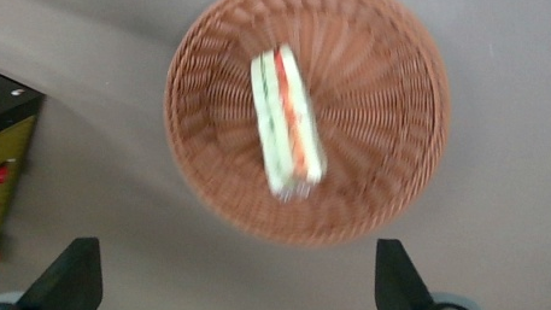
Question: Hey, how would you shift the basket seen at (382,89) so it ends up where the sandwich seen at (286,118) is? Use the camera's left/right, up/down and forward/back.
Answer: left 4.2 in, down 1.1 in, back 2.4 in

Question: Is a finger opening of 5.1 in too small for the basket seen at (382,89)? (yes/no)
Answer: yes

